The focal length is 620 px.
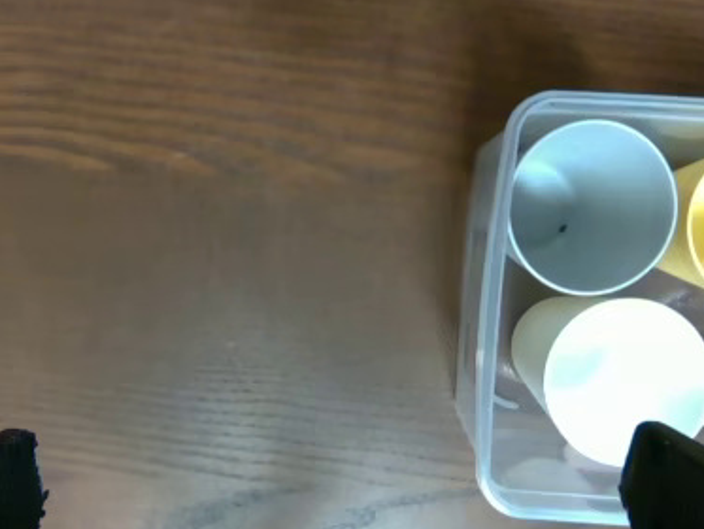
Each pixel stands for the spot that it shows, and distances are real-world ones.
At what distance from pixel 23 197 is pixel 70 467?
0.16 m

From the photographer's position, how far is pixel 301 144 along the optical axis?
35.4 cm

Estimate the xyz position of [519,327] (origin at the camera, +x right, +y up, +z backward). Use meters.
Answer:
(0.092, -0.035, -0.346)

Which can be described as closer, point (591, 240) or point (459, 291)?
point (591, 240)

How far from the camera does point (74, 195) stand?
34.8 centimetres

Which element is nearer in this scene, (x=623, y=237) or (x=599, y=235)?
(x=623, y=237)

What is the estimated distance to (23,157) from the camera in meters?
0.34

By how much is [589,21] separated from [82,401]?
1.224 ft

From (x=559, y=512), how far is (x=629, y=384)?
0.07m

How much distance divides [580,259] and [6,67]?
0.34 meters

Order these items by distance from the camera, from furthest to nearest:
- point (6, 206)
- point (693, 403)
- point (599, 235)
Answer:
point (6, 206)
point (599, 235)
point (693, 403)

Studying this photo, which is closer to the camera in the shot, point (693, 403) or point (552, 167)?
point (693, 403)

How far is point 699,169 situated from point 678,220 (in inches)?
1.04

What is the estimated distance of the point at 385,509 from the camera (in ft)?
1.23

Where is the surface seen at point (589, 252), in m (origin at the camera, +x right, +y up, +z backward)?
(0.122, 0.007, -0.323)

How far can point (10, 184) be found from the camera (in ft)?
1.13

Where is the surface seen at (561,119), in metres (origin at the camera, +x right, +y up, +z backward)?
(0.092, 0.064, -0.273)

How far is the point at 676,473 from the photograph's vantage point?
0.09m

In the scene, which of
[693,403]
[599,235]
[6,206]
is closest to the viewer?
[693,403]

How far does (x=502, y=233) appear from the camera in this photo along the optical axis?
27.0cm

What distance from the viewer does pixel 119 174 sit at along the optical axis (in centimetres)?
34.9

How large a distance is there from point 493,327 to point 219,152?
18.5 cm

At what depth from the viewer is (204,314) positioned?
35.8cm
